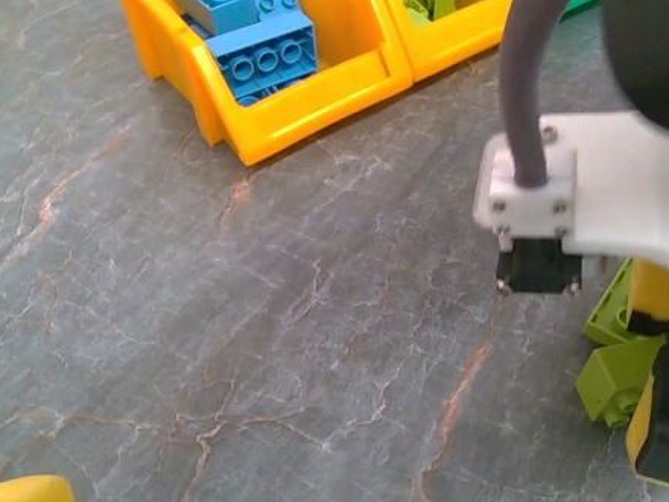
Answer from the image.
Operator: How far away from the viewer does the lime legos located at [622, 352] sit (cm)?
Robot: Looks like 23.7 cm.
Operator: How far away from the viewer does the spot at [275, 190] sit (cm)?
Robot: Looks like 35.6 cm.
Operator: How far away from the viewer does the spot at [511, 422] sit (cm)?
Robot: Looks like 25.3 cm.
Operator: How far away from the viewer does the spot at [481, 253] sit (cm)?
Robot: Looks like 31.6 cm.
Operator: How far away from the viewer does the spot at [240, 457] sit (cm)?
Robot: Looks like 25.1 cm.
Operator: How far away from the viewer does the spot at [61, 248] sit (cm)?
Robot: Looks like 33.7 cm.
